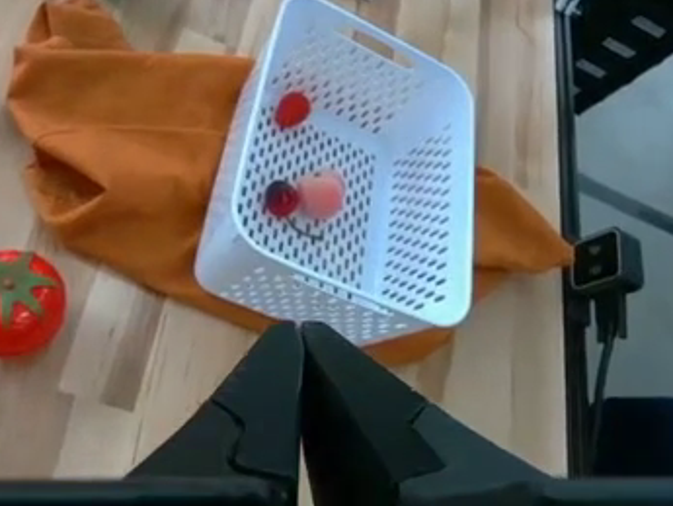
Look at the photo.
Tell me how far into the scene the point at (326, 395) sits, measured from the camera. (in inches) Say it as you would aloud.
three inches
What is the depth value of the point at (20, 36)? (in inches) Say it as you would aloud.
fifteen inches
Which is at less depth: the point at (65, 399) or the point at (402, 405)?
the point at (402, 405)
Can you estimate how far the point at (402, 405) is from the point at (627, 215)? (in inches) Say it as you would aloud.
ninety inches
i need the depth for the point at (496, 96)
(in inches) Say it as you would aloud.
twenty-four inches
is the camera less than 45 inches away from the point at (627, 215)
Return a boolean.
false
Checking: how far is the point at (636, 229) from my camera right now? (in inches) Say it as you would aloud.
eighty-five inches
